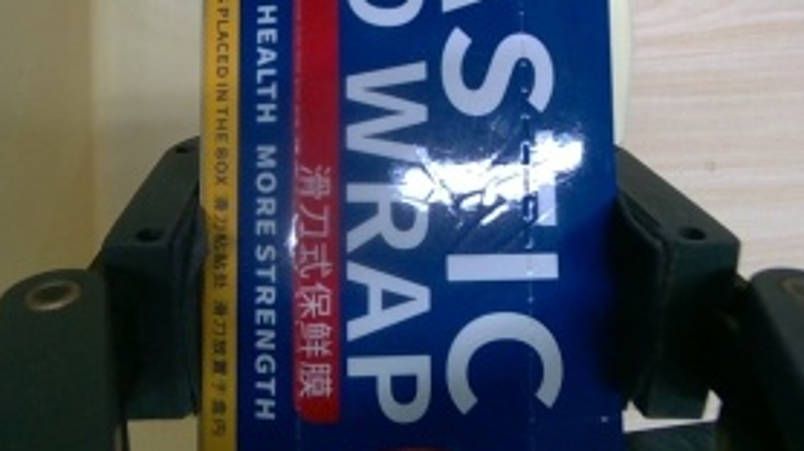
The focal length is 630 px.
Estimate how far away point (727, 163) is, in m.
0.330
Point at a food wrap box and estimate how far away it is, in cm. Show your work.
Position in the image: (409, 183)
Edges: (203, 138), (611, 138)
Size in pixels = 611 - 203 = 408 px
True size ≈ 5.4 cm
Depth = focal length × true size / size in pixels = 630 × 5.4 / 408 = 8.3 cm
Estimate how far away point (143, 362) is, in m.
0.073
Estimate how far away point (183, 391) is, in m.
0.073
